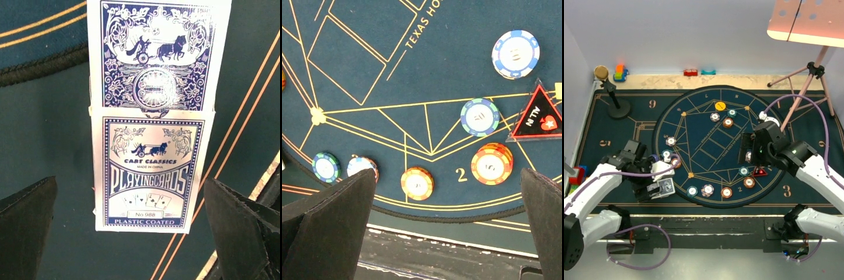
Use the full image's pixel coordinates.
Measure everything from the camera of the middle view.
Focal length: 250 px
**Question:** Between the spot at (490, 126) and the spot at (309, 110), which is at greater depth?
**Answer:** the spot at (309, 110)

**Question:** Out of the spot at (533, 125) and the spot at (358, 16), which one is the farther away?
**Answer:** the spot at (358, 16)

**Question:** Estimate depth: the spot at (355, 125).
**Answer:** about 0.325 m

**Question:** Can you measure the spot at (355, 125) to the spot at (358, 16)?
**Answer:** about 0.123 m

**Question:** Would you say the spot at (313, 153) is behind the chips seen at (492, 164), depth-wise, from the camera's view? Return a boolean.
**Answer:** true

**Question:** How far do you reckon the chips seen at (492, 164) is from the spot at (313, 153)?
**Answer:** about 0.245 m

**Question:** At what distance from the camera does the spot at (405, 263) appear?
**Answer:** about 0.365 m

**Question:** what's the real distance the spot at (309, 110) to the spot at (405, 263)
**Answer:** about 0.247 m

